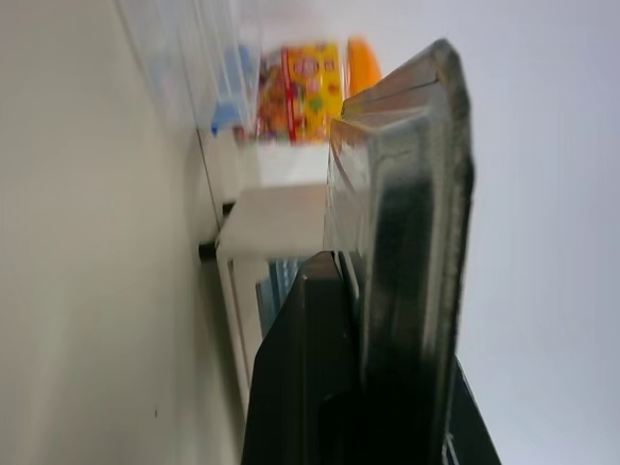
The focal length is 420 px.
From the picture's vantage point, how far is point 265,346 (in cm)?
6.7

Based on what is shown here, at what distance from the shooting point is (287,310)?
0.071m

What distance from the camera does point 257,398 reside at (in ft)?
0.205

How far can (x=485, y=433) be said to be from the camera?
6.6 cm
